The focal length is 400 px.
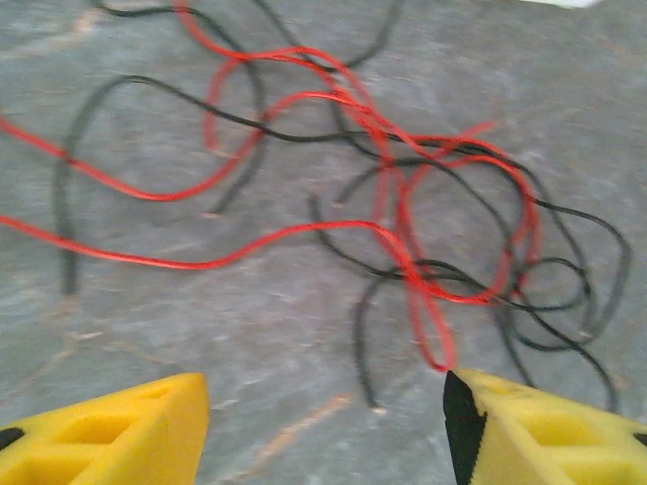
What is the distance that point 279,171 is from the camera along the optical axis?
236mm

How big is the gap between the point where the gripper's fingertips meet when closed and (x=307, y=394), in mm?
117

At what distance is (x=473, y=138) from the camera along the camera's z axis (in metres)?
0.285

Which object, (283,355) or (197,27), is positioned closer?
(283,355)

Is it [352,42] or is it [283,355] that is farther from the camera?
[352,42]

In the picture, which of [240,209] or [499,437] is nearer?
[499,437]

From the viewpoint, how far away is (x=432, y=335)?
9.08 inches

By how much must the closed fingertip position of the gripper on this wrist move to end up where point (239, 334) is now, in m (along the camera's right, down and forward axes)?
(-0.042, 0.012, 0.109)

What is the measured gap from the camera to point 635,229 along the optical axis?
0.303 metres

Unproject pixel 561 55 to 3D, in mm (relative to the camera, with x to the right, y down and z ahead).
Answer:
(212, -165, 344)

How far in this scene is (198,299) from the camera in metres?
0.202

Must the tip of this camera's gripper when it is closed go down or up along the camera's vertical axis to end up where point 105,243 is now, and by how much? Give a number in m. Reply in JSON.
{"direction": "up", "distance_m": 0.035}

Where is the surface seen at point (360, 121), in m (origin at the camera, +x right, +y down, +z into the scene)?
(0.027, -0.080, 0.261)

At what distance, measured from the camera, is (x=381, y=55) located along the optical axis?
0.941 feet

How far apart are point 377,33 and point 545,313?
9.01 inches

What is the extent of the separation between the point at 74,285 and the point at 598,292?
0.324 m

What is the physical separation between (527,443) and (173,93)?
24.1 centimetres

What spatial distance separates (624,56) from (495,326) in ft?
1.027

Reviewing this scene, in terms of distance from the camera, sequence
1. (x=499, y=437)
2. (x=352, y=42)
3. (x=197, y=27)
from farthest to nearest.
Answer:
1. (x=352, y=42)
2. (x=197, y=27)
3. (x=499, y=437)

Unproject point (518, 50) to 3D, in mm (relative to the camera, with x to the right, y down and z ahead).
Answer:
(167, -162, 330)

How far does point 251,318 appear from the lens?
206mm

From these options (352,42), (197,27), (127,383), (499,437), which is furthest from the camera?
(352,42)

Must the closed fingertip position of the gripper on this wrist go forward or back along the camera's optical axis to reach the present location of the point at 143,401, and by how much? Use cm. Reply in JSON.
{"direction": "back", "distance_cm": 1.8}

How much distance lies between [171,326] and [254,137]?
0.118 meters

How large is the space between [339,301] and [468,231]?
0.103 m

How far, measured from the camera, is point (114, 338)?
187mm

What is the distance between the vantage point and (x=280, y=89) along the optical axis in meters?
0.254
